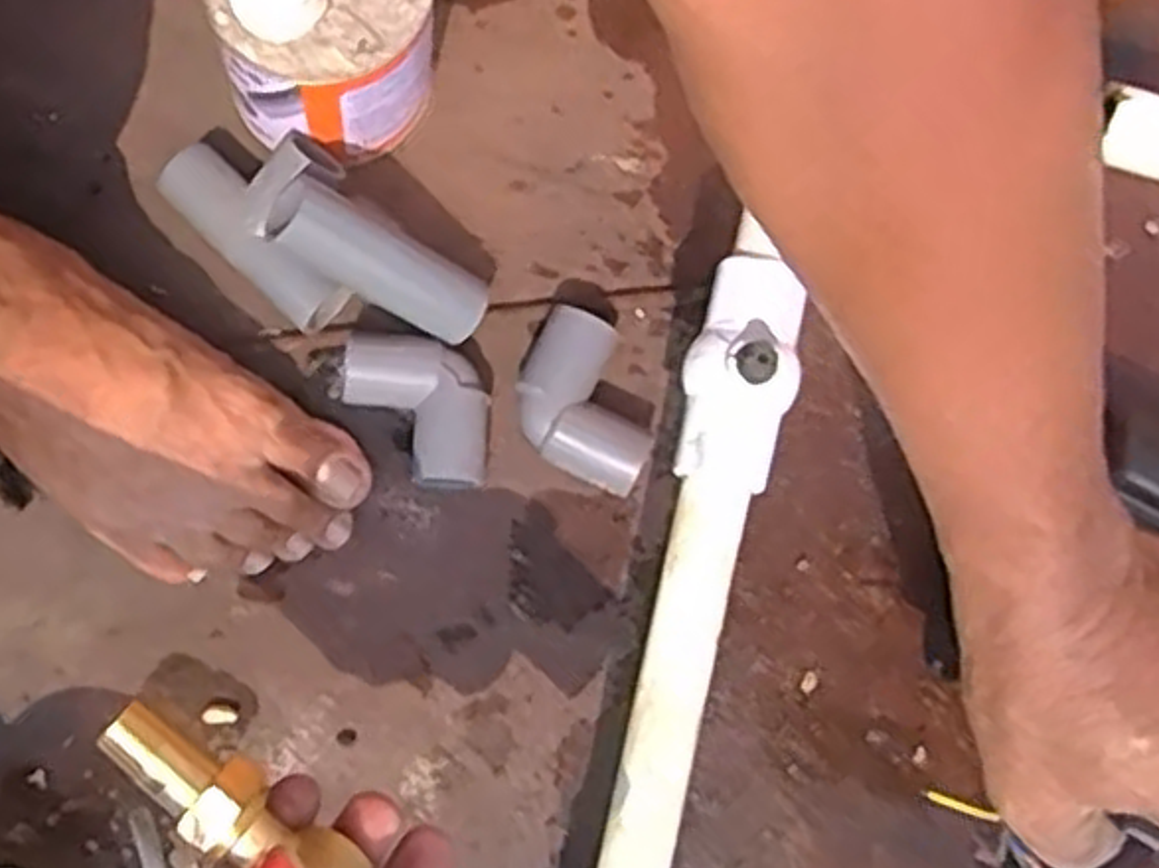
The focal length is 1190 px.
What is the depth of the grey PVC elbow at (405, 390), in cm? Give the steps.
Edge pixels: (346, 338), (484, 479)
Real size ≈ 9.1 cm
Size in the image = √((484 − 346)² + (479 − 338)²) = 197 px
Depth = focal length × real size ÷ size in the image = 1190 × 9.1 ÷ 197 = 55.0 cm
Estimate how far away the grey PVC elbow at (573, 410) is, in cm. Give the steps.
Edge pixels: (561, 297), (626, 497)
Real size ≈ 9.6 cm
Size in the image = √((626 − 561)² + (497 − 297)²) = 210 px
Depth = focal length × real size ÷ size in the image = 1190 × 9.6 ÷ 210 = 54.4 cm
